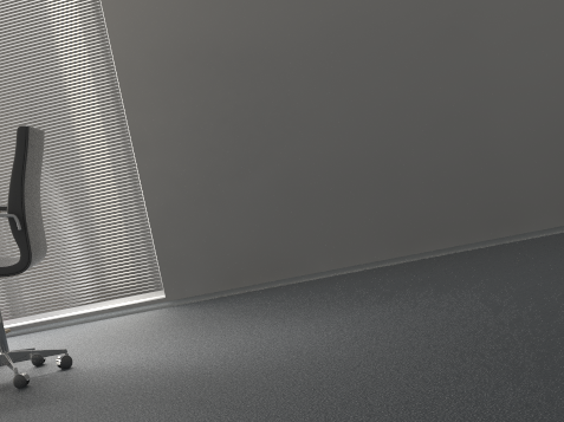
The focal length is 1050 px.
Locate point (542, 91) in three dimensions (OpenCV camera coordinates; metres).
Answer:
(1.33, -0.62, 5.54)

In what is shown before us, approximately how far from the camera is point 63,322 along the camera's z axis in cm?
601

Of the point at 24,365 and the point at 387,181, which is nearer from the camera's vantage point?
the point at 24,365

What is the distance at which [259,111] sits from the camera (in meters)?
5.75

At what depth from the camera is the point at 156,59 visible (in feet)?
19.1

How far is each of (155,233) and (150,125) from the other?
1.99 feet

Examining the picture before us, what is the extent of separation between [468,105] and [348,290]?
4.08ft

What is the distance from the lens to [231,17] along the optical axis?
5731mm

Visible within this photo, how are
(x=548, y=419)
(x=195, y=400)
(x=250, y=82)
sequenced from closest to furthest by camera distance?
(x=548, y=419)
(x=195, y=400)
(x=250, y=82)

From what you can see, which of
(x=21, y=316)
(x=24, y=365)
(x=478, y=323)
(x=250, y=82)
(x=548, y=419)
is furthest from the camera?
(x=21, y=316)

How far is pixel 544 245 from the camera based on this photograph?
17.2 ft

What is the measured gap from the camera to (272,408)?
3056 millimetres

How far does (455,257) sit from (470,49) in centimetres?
109

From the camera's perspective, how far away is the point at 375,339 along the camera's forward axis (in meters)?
3.75

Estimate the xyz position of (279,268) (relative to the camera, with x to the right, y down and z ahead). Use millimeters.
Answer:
(-17, 315, 5815)

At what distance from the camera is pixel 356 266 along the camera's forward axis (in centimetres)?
574

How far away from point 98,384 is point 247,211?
6.62 feet

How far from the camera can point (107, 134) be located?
597cm

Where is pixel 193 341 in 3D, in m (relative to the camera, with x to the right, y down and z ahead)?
(-0.38, 0.56, 4.54)

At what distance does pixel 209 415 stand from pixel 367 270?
2.67m

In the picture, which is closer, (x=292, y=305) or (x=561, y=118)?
(x=292, y=305)

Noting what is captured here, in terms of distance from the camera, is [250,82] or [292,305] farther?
[250,82]

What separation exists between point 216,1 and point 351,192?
128cm
